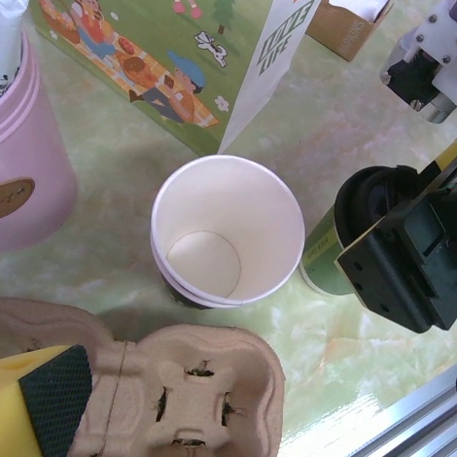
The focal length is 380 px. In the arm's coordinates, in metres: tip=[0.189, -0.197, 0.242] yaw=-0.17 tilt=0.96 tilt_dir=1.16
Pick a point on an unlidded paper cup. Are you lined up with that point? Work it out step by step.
Unlidded paper cup: pixel (228, 228)
Going straight down, the gripper lands at: (183, 370)
Offset right in the image ≈ 0.023 m
Offset up in the image ≈ 0.106 m
Image right, in the arm's axes = (cos(yaw), sin(yaw)) = (cos(-0.17), sin(-0.17)) = (0.986, -0.169)
Image up, in the arm's axes = (-sin(yaw), cos(yaw)) = (0.169, 0.986)
Move = offset right * image right + offset up * image up = 0.023 * (0.986, -0.169) + 0.106 * (0.169, 0.986) = (0.041, 0.101) m
Goal = tip + move = (0.189, -0.197) + (0.041, 0.101) = (0.230, -0.096) m
Length of the move = sqrt(0.041^2 + 0.101^2) = 0.109 m
Lined up (within 0.02 m)? 0.109 >= 0.02, so no
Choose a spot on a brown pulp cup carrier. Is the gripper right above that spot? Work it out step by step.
Brown pulp cup carrier: pixel (195, 391)
Going straight down, the gripper lands at: (183, 370)
Offset right in the image ≈ 0.011 m
Offset up in the image ≈ -0.014 m
Image right, in the arm's axes = (cos(yaw), sin(yaw)) = (cos(-0.17), sin(-0.17)) = (0.986, -0.169)
Image up, in the arm's axes = (-sin(yaw), cos(yaw)) = (0.169, 0.986)
Move = offset right * image right + offset up * image up = 0.011 * (0.986, -0.169) + (-0.014) * (0.169, 0.986) = (0.008, -0.016) m
Goal = tip + move = (0.189, -0.197) + (0.008, -0.016) = (0.197, -0.213) m
Length of the move = sqrt(0.008^2 + (-0.016)^2) = 0.018 m
Lined up (within 0.02 m)? 0.018 < 0.02, so yes
